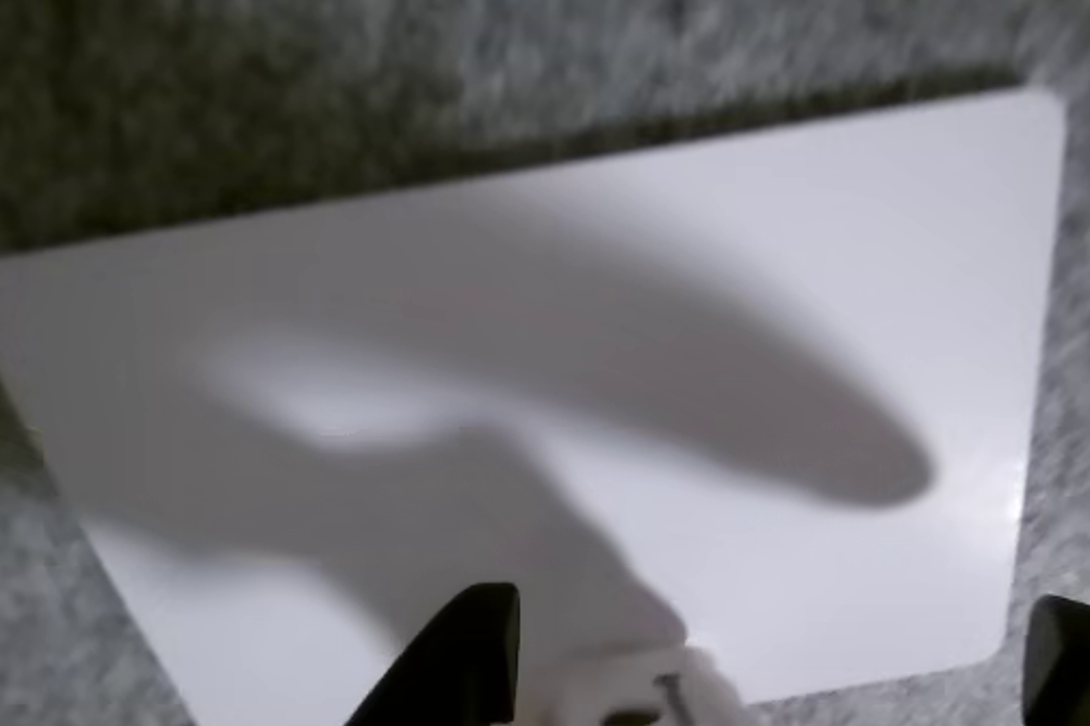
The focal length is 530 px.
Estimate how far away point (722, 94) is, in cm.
8.1
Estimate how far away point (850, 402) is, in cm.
10.0
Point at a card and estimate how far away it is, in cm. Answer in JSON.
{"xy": [558, 371], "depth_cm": 9.6}
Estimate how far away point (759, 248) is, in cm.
8.8
